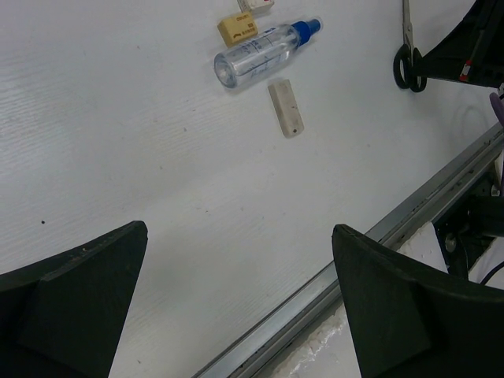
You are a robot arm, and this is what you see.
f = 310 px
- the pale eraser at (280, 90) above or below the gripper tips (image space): above
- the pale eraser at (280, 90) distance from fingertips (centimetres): 19.8
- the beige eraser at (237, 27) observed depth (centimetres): 28.0
